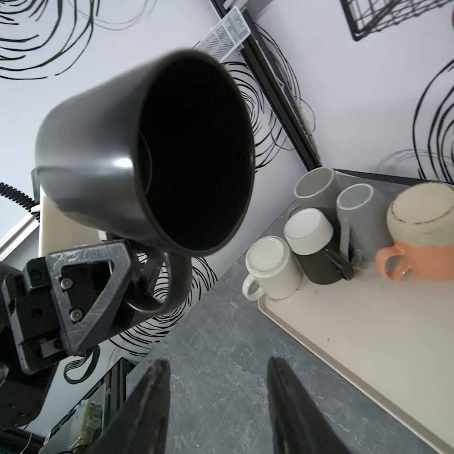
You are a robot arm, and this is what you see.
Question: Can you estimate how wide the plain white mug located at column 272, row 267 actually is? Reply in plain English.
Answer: The plain white mug located at column 272, row 267 is roughly 96 mm across.

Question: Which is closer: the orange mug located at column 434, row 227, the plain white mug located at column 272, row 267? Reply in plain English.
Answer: Of the orange mug located at column 434, row 227 and the plain white mug located at column 272, row 267, nearest the camera position is the orange mug.

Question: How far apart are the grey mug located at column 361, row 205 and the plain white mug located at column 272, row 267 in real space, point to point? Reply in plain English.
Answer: Straight-line distance, the grey mug located at column 361, row 205 to the plain white mug located at column 272, row 267: 160 mm.

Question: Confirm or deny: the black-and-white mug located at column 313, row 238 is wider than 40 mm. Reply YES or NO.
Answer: YES

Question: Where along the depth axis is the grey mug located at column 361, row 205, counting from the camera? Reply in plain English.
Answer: The depth of the grey mug located at column 361, row 205 is 368 mm.

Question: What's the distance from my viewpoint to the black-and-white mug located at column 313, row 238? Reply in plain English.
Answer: Seen from the camera, the black-and-white mug located at column 313, row 238 lies at a depth of 398 mm.

